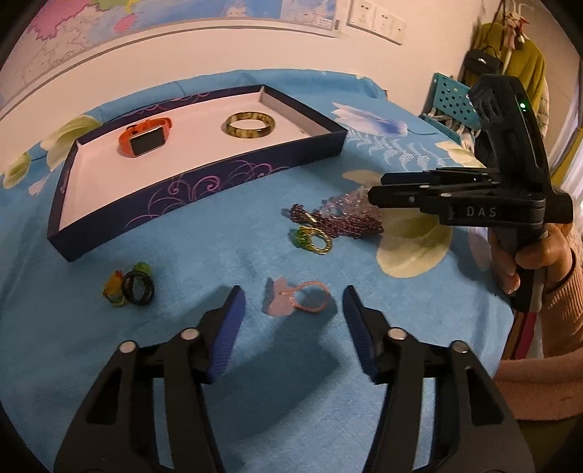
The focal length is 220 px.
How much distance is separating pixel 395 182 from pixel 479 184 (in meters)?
0.090

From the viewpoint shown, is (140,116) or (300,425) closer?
(300,425)

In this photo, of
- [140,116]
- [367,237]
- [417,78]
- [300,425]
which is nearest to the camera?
[300,425]

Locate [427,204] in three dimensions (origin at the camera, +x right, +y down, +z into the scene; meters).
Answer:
(0.090, -0.020, 0.131)

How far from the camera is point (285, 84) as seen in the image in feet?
1.215

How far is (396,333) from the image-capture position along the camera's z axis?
72 mm

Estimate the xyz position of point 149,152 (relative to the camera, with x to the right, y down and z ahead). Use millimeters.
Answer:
(-157, -90, 197)

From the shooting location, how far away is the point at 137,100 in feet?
0.782

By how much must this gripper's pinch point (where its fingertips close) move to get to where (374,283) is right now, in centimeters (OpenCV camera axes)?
(5.5, -0.1, 1.1)

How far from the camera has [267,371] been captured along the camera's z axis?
100 mm

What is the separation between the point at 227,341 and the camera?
3.24 inches

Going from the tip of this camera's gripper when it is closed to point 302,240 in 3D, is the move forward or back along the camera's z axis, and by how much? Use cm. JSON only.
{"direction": "forward", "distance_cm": 2.0}

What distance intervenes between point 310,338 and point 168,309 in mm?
84

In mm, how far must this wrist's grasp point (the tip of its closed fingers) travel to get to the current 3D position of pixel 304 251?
32

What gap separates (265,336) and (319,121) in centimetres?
23.7

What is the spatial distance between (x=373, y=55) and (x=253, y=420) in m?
0.723

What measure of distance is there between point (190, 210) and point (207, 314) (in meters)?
0.099

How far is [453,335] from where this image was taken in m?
0.119

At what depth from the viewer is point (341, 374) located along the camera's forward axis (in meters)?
0.103

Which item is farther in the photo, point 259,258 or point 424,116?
point 424,116

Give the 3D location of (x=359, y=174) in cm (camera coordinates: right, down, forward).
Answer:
(6.9, -6.2, 21.9)

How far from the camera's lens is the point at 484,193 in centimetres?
9.8

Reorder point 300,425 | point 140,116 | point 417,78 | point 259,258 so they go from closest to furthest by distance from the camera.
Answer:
1. point 300,425
2. point 259,258
3. point 140,116
4. point 417,78

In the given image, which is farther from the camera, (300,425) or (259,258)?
(259,258)

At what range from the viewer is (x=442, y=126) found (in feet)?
2.359

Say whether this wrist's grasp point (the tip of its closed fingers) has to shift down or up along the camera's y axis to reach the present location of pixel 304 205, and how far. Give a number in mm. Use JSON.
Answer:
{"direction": "up", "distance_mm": 58}

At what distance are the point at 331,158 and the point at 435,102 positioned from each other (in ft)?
2.915
